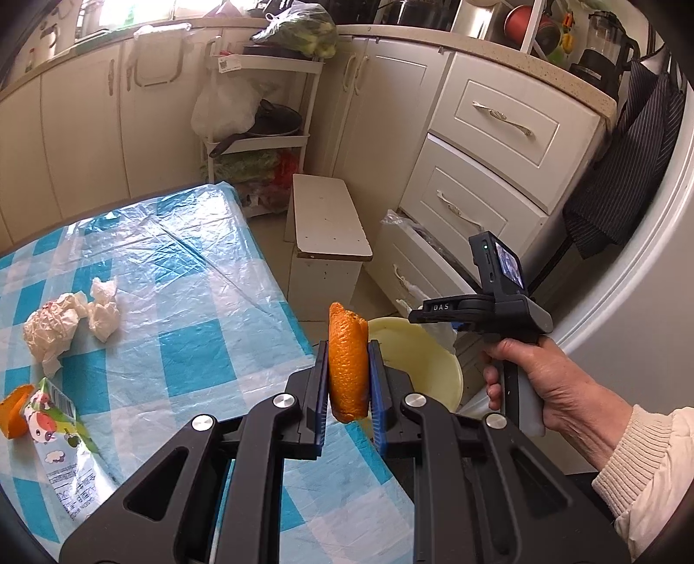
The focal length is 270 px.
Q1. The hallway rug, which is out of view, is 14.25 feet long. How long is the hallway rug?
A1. The hallway rug is 14.25 feet long.

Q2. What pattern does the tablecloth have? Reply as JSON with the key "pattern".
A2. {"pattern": "checked"}

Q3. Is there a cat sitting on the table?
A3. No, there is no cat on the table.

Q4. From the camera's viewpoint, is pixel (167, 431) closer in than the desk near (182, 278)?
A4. yes

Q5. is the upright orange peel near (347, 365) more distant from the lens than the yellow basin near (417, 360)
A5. no

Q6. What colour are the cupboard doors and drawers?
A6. Off-white

